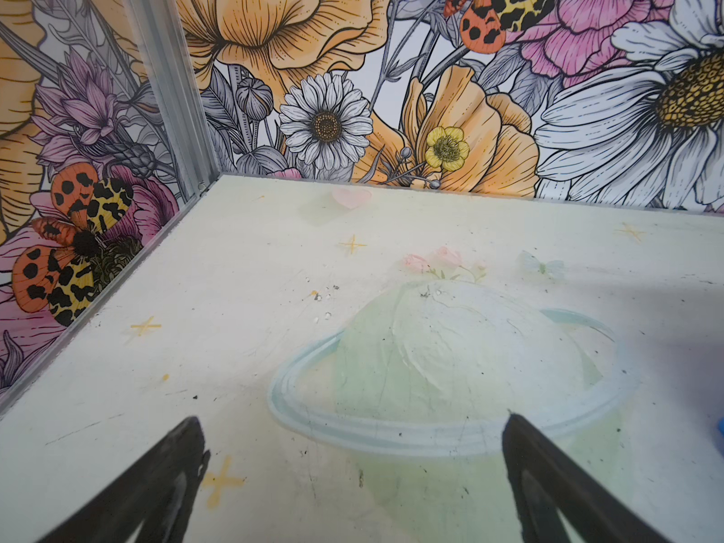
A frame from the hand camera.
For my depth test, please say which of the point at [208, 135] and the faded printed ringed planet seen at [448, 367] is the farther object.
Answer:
The point at [208, 135]
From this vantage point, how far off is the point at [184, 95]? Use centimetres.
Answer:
39.0 cm
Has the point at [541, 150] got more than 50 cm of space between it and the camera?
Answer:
No
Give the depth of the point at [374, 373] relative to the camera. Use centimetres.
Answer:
22.6 cm
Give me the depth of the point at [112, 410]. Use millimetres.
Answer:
199 mm
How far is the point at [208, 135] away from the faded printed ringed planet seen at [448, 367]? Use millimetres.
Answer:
435 mm
